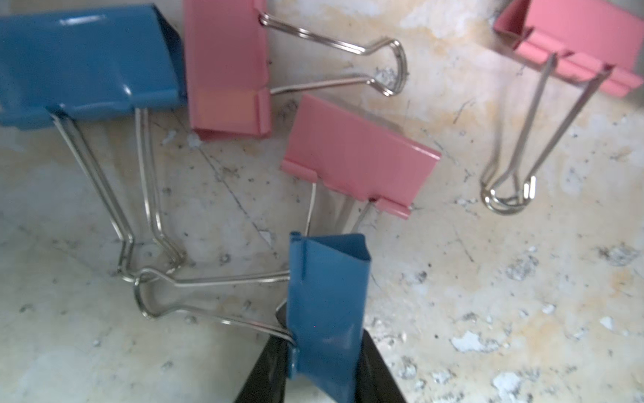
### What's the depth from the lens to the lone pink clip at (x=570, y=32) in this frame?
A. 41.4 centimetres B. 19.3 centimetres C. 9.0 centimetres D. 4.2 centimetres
C.

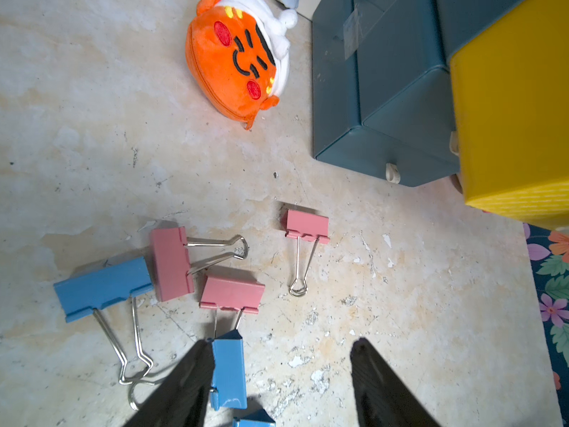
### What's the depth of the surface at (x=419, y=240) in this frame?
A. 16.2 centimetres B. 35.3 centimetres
B.

